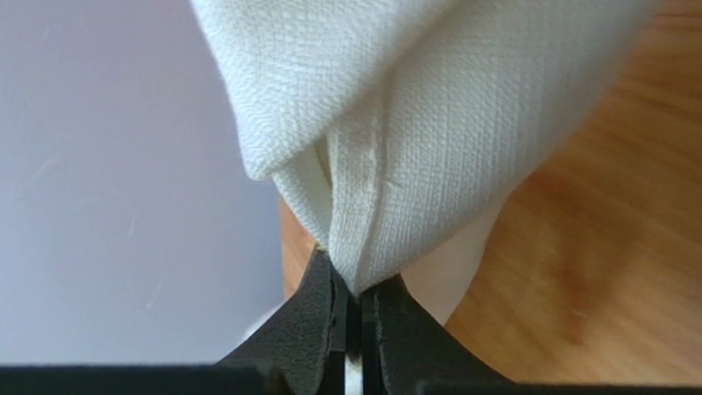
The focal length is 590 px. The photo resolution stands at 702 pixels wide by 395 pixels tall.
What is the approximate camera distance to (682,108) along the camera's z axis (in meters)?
0.125

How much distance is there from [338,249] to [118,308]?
0.487 meters

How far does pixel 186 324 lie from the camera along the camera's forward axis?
1.911 ft

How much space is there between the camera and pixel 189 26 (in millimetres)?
451

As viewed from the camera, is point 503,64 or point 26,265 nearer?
point 503,64

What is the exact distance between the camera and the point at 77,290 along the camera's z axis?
52.3cm

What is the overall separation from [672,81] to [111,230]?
47.4 centimetres

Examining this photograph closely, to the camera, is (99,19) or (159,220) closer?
(99,19)

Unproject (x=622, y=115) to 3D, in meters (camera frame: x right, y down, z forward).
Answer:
(0.066, -0.020, 0.141)

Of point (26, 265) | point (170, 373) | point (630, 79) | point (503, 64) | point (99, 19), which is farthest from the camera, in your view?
point (26, 265)

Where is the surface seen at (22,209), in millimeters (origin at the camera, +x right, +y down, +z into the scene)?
(-263, 10, 474)

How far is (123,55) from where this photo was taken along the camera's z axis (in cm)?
44.6

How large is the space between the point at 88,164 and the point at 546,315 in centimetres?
40.4

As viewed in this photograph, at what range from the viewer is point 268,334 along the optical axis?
3.57 inches

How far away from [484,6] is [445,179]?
1.23 inches

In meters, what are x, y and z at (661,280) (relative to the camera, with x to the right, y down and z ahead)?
(0.074, 0.020, 0.139)

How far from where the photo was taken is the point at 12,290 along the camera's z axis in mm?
500

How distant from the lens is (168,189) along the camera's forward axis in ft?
1.672

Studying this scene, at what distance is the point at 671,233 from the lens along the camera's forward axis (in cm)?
13.4

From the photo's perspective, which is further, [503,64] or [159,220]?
[159,220]

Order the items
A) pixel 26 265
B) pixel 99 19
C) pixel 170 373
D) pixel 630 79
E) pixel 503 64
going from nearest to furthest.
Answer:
pixel 170 373, pixel 503 64, pixel 630 79, pixel 99 19, pixel 26 265

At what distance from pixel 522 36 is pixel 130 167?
444 mm

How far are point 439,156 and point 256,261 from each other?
0.485 m
